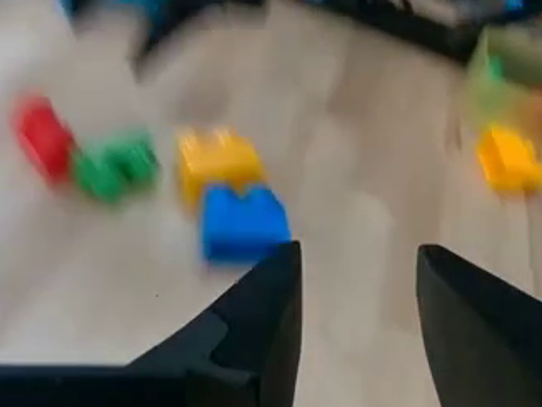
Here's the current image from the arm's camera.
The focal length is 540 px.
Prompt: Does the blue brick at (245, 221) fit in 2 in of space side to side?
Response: no

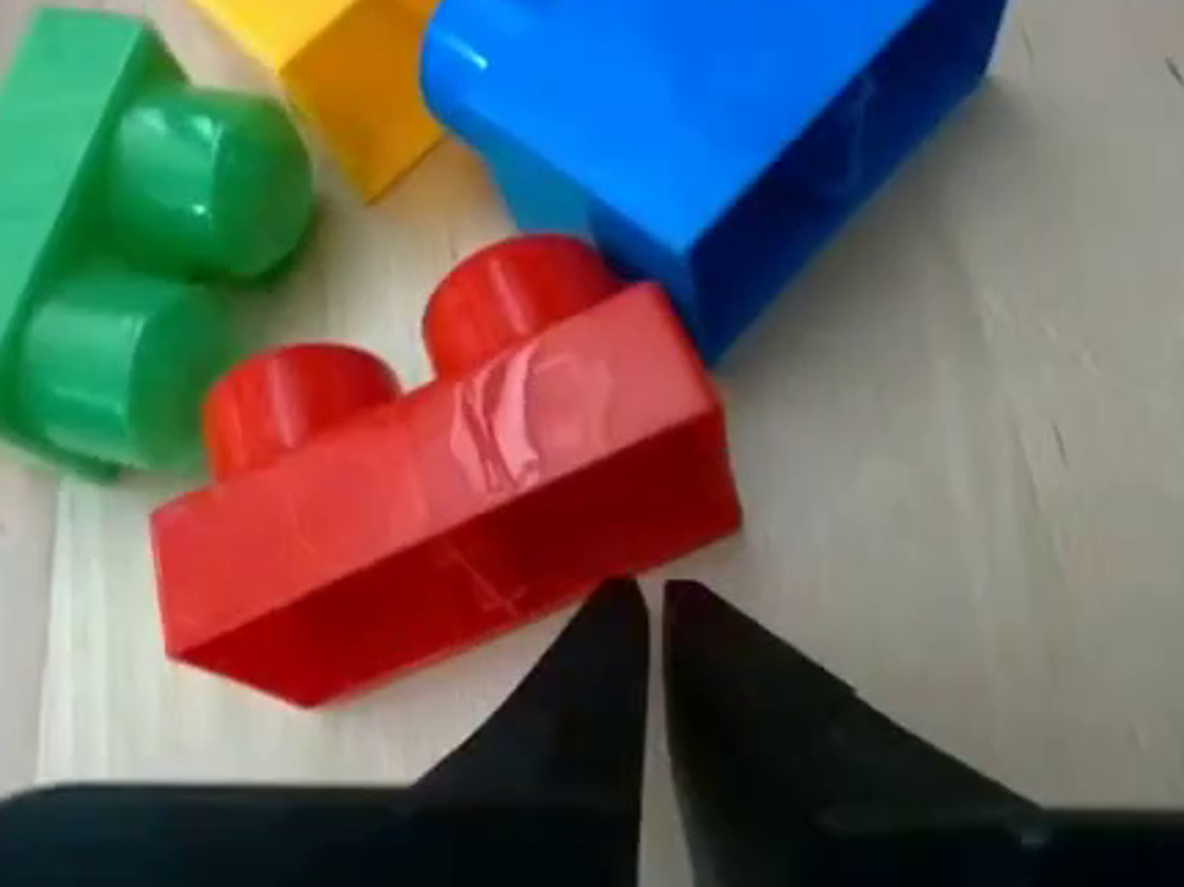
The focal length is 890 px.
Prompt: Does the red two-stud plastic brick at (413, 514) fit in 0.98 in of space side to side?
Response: no

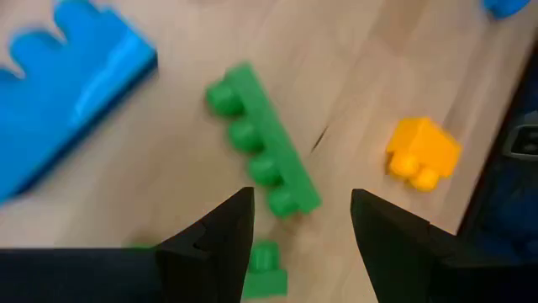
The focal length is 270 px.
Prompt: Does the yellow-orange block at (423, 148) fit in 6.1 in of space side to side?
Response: yes

